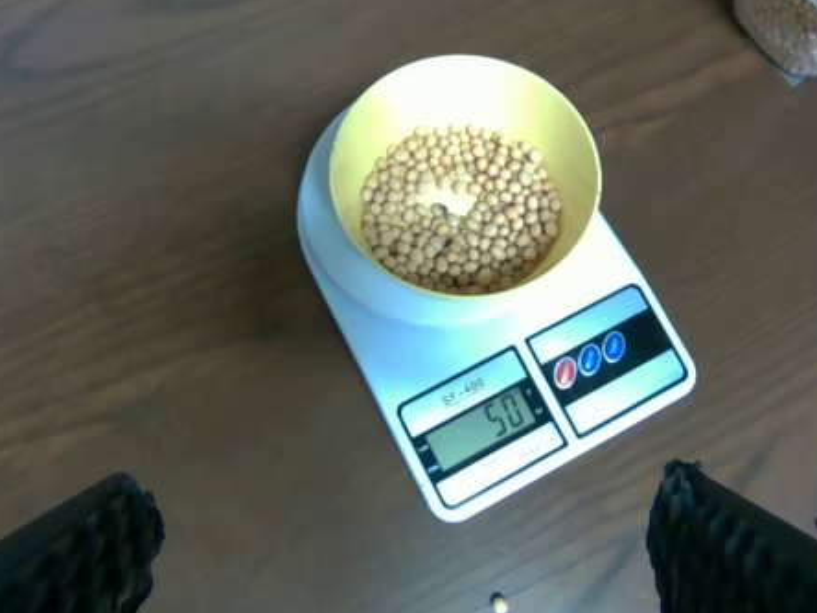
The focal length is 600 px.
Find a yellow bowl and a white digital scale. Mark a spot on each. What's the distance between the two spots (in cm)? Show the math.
Yellow bowl: pixel (448, 91), depth ≈ 29.4 cm
White digital scale: pixel (508, 387), depth ≈ 29.6 cm
Offset across the image ≈ 14.9 cm
Depth offset = 29.6 − 29.4 = 0.2 cm
Straight-line distance = √(offset across the image² + depth offset²) = √(14.9² + 0.2²) = 14.9 cm
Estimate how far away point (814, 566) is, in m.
0.065
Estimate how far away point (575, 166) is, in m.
0.279
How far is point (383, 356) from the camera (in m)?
0.297
